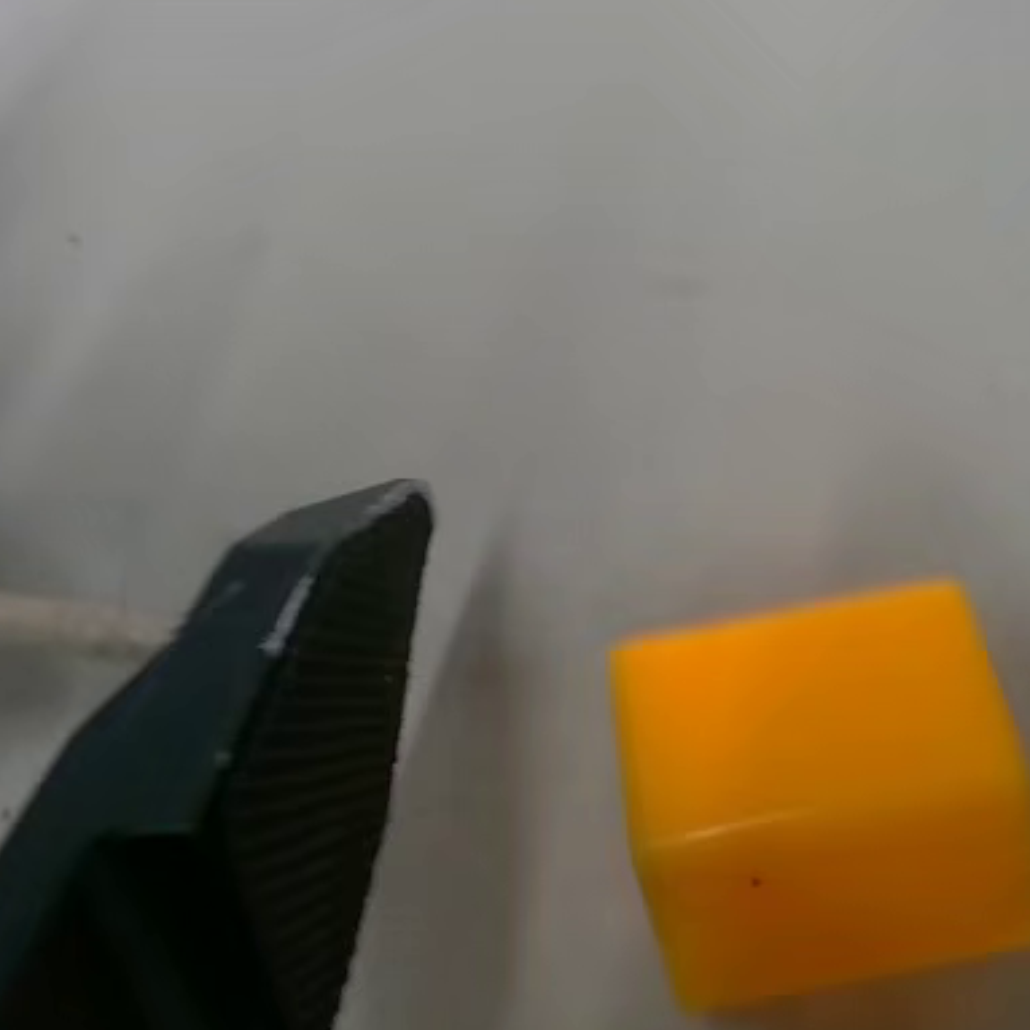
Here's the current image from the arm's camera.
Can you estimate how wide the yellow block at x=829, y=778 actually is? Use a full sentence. A grasp on the yellow block at x=829, y=778 requires a jaw opening of about 3.2 centimetres.
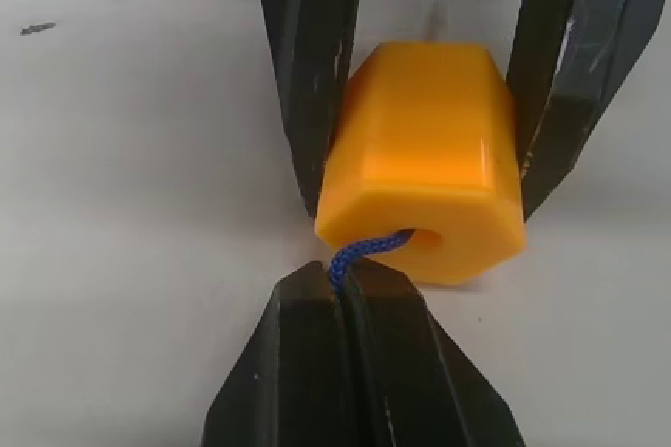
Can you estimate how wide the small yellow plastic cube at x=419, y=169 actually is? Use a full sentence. A grasp on the small yellow plastic cube at x=419, y=169 requires a jaw opening of about 3.0 centimetres.
